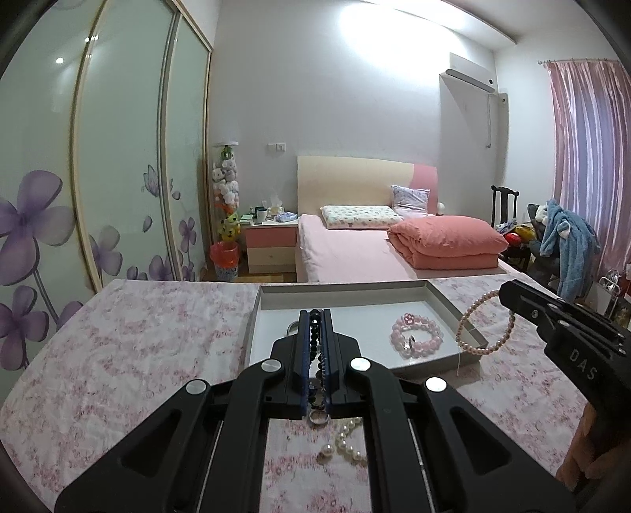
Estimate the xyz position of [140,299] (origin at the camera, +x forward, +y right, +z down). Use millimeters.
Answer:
(402, -359, 89)

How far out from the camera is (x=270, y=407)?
0.212 ft

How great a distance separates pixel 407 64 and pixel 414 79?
18.8 cm

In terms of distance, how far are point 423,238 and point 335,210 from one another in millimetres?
994

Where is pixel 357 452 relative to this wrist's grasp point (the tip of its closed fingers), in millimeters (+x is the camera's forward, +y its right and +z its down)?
(43, 41, 151)

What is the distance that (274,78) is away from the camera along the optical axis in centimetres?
183.9

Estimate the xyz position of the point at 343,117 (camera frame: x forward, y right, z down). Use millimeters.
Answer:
(2044, 276, -1323)

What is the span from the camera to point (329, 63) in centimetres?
182.4

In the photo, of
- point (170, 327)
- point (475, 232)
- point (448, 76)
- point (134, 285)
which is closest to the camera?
point (170, 327)

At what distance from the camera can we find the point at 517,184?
2.07 m

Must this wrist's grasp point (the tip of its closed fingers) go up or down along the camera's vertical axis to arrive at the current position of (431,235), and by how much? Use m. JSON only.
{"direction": "up", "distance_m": 0.147}

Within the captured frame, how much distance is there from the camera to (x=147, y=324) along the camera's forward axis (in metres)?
0.33

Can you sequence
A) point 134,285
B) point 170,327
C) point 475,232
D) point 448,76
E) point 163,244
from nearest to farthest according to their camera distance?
point 170,327 < point 134,285 < point 475,232 < point 163,244 < point 448,76

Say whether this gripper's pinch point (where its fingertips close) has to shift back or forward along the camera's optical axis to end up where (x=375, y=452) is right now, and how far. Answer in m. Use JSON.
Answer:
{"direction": "back", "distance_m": 0.084}

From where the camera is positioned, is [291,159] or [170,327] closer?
[170,327]

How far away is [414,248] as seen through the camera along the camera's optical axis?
4.354 ft

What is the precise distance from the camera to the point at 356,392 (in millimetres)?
70

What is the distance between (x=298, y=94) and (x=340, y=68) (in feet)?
1.70

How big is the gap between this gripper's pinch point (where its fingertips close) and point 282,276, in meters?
2.00

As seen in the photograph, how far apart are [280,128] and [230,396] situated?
7.668 ft

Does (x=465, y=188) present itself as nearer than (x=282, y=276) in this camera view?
No

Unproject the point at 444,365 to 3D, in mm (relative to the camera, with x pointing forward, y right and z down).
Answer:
(256, 165, 139)

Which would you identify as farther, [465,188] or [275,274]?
[465,188]

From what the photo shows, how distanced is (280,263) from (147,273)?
1171 mm

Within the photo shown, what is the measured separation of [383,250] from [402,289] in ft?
3.67

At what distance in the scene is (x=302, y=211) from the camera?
224.8 cm

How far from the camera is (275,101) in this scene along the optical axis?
1.93 m
